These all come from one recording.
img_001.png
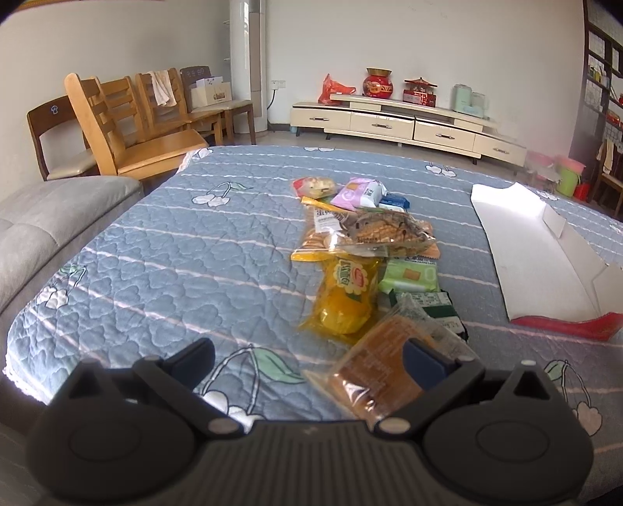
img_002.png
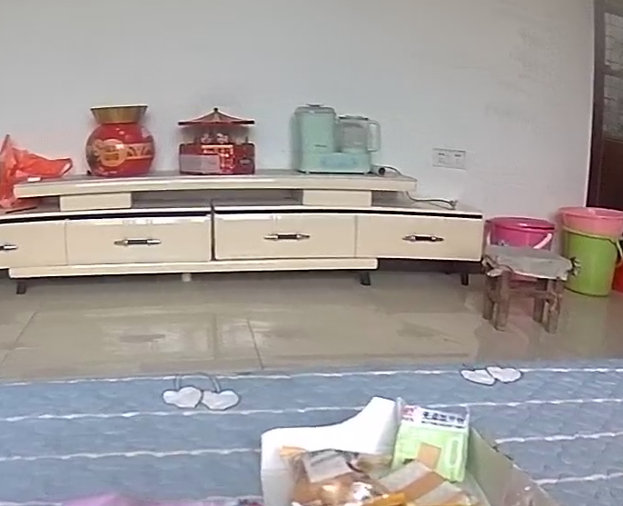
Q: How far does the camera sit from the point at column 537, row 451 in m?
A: about 0.547 metres
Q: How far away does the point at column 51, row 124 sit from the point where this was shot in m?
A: about 2.752 metres
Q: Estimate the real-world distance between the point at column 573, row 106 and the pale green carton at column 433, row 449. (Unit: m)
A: about 3.085 metres
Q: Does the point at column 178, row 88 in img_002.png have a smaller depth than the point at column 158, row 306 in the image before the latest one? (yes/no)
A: no
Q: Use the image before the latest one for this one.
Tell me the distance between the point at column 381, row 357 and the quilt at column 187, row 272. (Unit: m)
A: about 0.231 metres
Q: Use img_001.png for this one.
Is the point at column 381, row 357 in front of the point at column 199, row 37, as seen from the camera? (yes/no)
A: yes
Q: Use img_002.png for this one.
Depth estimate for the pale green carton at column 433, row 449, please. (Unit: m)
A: about 0.489 metres
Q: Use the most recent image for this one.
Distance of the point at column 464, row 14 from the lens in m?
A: about 2.976 metres
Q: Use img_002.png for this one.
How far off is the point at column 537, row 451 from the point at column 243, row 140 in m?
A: about 2.404 metres
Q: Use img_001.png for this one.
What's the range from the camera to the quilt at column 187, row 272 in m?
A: about 0.304 metres
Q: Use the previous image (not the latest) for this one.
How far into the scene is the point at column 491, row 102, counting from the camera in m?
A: about 2.052 metres
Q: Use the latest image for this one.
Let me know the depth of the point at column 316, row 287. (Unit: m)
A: about 2.901 metres
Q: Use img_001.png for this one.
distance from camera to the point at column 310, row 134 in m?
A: about 2.776 metres
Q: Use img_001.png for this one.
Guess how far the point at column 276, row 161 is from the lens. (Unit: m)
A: about 0.597 metres
